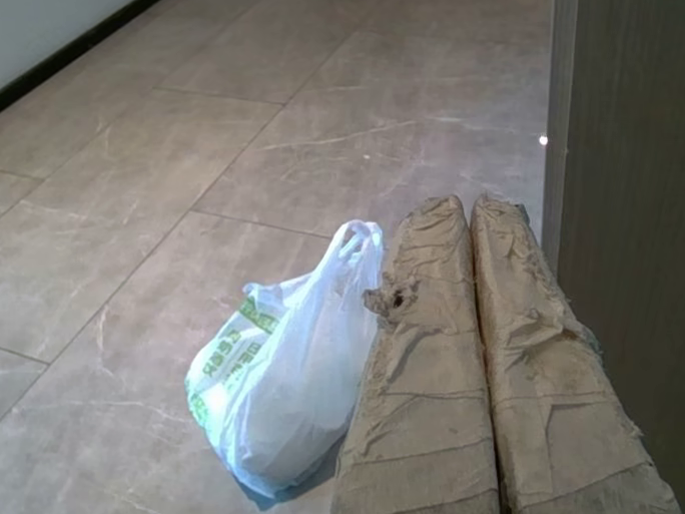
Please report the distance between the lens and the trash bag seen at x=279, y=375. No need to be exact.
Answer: about 80 centimeters
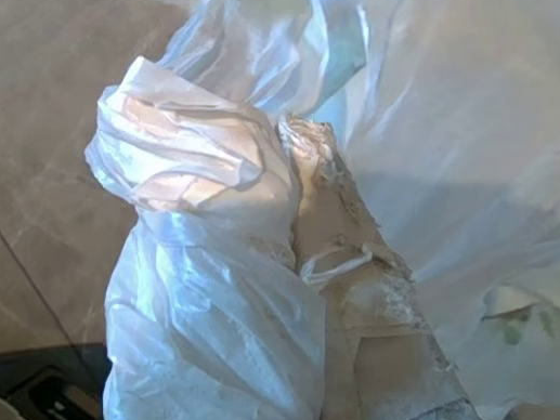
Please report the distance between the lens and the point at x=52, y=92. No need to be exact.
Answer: about 68 centimeters
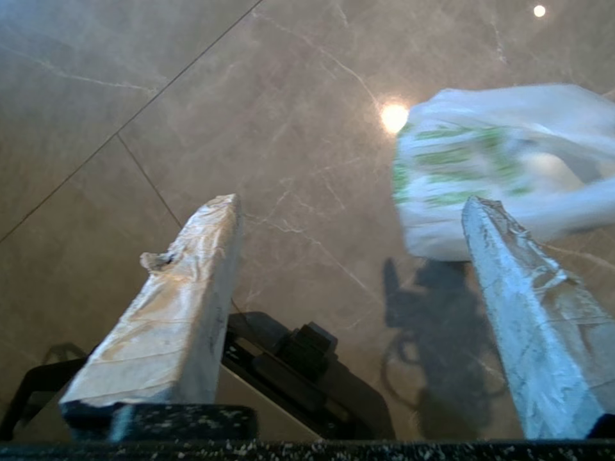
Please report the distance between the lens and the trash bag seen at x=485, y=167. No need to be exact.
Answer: about 45 centimeters
